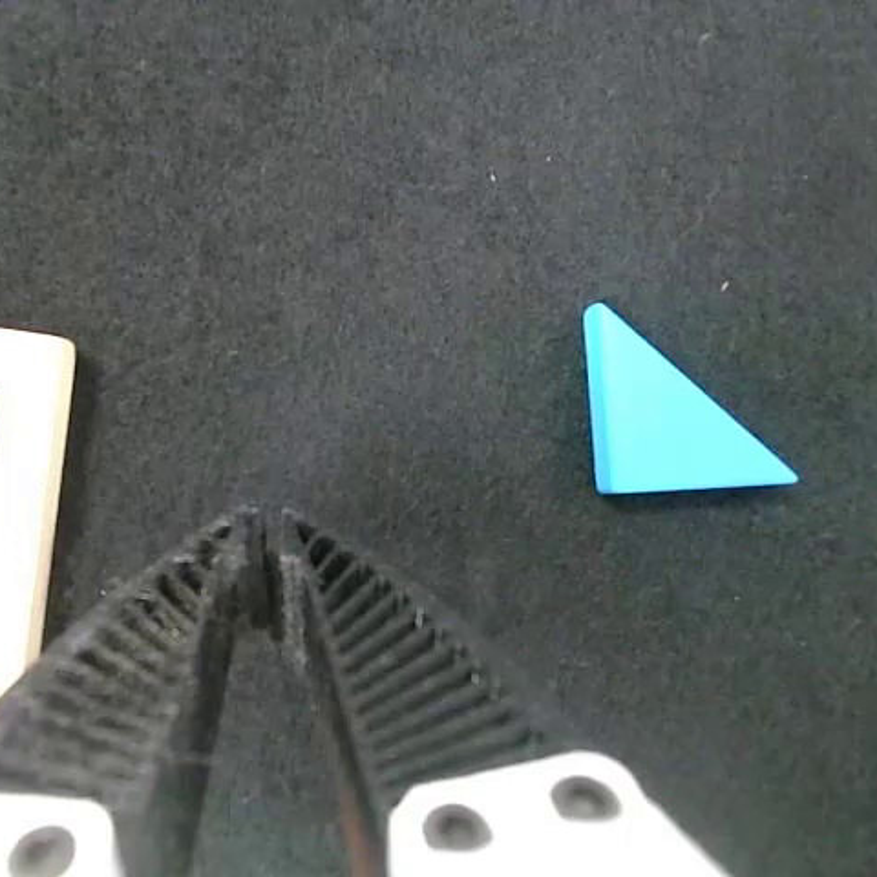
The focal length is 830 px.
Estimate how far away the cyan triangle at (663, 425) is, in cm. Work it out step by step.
Physical size ≈ 2.6 cm
Opposite edges: (603, 494), (698, 386)
Apparent size = sqrt((698 - 603)^2 + (494 - 386)^2) = 144 px
Depth = focal length * physical size / apparent size = 830 * 2.6 / 144 = 15.0 cm
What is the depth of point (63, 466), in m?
0.150
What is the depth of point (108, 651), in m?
0.096
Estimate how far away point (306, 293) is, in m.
0.154
